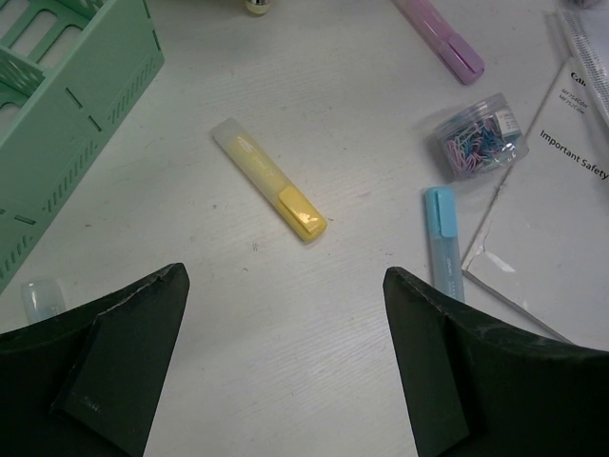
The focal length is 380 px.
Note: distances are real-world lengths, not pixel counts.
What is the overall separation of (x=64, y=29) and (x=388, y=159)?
0.287 metres

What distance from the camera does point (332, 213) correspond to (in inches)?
12.22

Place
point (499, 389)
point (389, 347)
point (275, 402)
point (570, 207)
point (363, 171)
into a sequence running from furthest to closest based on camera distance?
point (570, 207) > point (363, 171) > point (389, 347) > point (275, 402) > point (499, 389)

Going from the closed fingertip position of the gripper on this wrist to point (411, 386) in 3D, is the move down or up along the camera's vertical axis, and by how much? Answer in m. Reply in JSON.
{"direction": "down", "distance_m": 0.030}

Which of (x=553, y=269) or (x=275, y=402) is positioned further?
(x=553, y=269)

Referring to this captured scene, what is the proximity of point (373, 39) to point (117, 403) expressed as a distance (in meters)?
0.355

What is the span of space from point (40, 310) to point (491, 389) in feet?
0.950

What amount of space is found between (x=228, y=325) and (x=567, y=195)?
327 mm

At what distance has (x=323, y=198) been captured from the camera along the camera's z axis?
31.1cm

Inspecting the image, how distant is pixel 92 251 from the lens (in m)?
0.275

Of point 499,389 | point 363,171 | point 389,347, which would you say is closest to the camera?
point 499,389

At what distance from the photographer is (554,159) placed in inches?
13.78

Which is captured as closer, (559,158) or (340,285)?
(340,285)

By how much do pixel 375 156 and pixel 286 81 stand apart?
0.331ft

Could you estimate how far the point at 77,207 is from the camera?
279 millimetres

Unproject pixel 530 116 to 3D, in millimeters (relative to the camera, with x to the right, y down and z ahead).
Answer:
(227, -112, 360)

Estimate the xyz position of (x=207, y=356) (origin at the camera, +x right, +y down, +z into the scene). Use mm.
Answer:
(-66, 92, 276)

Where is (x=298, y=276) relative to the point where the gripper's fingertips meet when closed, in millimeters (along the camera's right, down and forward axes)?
(6, 18, 147)

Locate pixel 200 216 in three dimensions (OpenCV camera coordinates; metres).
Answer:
(-0.076, -0.012, 0.292)

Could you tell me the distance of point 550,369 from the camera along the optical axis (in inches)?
2.02

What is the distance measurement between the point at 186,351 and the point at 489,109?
0.294 m

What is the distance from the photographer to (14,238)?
0.244m

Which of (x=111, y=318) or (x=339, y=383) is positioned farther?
(x=339, y=383)

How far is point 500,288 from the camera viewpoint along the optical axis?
31.7cm

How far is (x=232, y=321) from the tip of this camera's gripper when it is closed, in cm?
14.9

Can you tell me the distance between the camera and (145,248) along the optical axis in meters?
0.282

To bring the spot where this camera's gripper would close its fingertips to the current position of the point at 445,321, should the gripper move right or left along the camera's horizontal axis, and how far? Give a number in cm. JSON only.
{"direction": "right", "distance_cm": 4.1}
